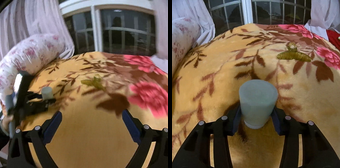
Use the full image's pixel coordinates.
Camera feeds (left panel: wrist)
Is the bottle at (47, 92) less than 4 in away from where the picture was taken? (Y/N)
N

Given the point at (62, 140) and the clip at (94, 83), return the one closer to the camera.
the point at (62, 140)

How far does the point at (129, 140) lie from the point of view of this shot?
~4.9 in

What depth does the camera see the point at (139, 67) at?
~14.3 in

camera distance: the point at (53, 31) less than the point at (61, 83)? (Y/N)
N

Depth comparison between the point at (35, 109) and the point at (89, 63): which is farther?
the point at (89, 63)

